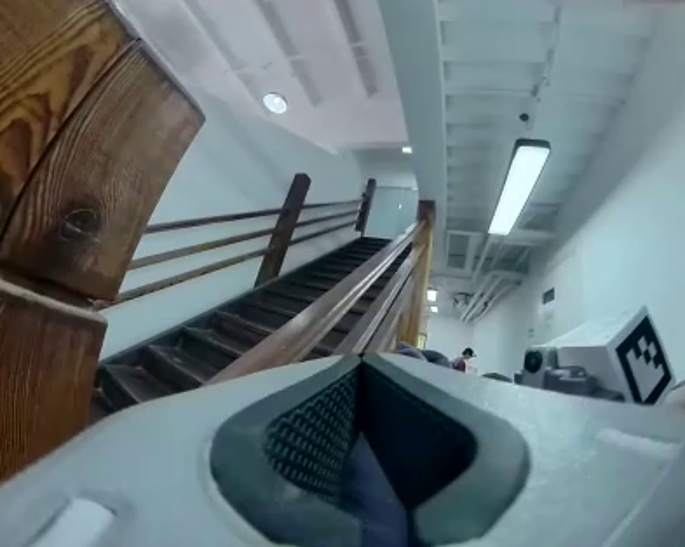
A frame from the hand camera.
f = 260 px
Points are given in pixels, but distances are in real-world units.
Going straight from pixel (483, 418) to pixel (295, 51) covers 16.2 feet.
In camera coordinates, pixel (483, 418) has a depth of 0.2 feet.
Judging by eye, pixel (466, 298) is 12.3 feet from the camera.
The distance from the camera to pixel (487, 206) is 7.6 feet.
Measured from the camera, pixel (518, 277) is 10.0 feet away.
The distance of pixel (318, 103) from pixel (359, 249) is about 9.4 feet.
